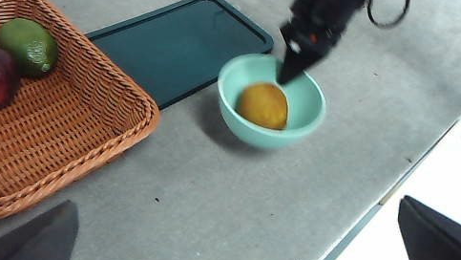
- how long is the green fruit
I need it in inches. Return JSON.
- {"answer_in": 2.8}
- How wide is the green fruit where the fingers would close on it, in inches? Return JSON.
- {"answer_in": 1.9}
